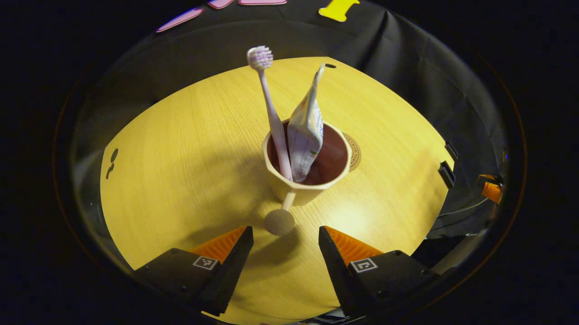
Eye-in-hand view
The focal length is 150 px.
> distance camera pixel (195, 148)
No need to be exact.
22 cm or so.
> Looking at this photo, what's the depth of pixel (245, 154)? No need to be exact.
Looks like 22 cm.
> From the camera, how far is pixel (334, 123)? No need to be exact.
Approximately 27 cm.
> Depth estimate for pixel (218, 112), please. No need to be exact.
It's about 26 cm away.
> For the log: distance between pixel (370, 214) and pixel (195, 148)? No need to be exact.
32 cm
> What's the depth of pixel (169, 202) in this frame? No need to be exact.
It's 17 cm away.
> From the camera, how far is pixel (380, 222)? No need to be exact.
About 18 cm from the camera.
